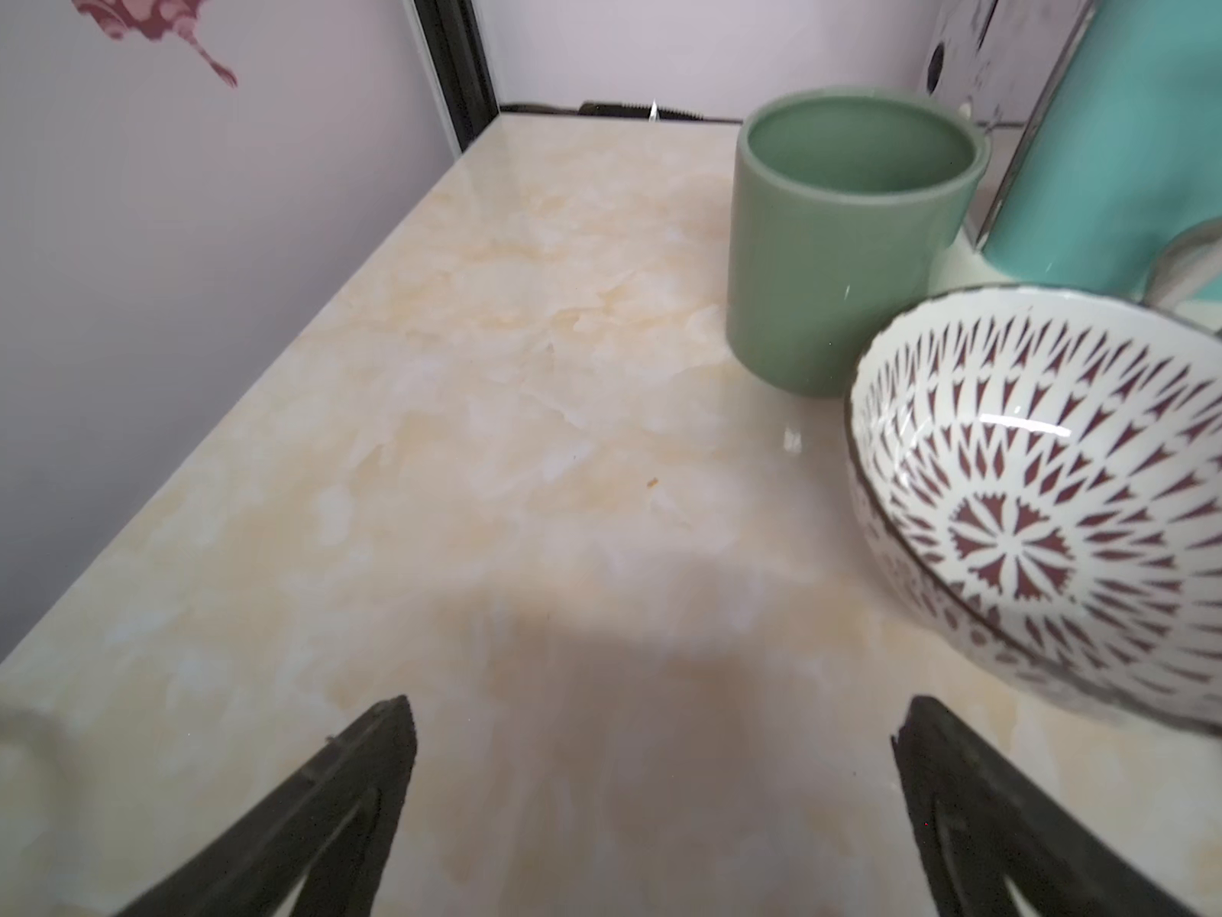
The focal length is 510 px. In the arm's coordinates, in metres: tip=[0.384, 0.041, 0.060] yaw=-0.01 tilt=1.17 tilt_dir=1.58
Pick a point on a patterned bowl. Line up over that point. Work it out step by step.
Patterned bowl: at (1100, 516)
Going straight down, the gripper lands at: (659, 781)
Error right in the image ≈ 0.128 m
Error up in the image ≈ 0.056 m
Image right, in the arm's axes = (cos(yaw), sin(yaw)) = (cos(-0.01), sin(-0.01)) = (1.000, -0.010)
Image up, in the arm's axes = (-sin(yaw), cos(yaw)) = (0.010, 1.000)
Move = error right * image right + error up * image up = 0.128 * (1.000, -0.010) + 0.056 * (0.010, 1.000) = (0.129, 0.055) m
Target = tip + move = (0.384, 0.041) + (0.129, 0.055) = (0.513, 0.096) m
Length of the move = sqrt(0.129^2 + 0.055^2) = 0.140 m
Lined up before the move (within 0.02 m)? 0.140 >= 0.02, so no
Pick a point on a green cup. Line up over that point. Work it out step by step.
Green cup: at (836, 262)
Going straight down, the gripper lands at: (659, 781)
Error right in the image ≈ 0.060 m
Error up in the image ≈ 0.122 m
Image right, in the arm's axes = (cos(yaw), sin(yaw)) = (cos(-0.01), sin(-0.01)) = (1.000, -0.010)
Image up, in the arm's axes = (-sin(yaw), cos(yaw)) = (0.010, 1.000)
Move = error right * image right + error up * image up = 0.060 * (1.000, -0.010) + 0.122 * (0.010, 1.000) = (0.061, 0.121) m
Target = tip + move = (0.384, 0.041) + (0.061, 0.121) = (0.445, 0.162) m
Length of the move = sqrt(0.061^2 + 0.121^2) = 0.136 m
Lined up before the move (within 0.02 m)? 0.136 >= 0.02, so no
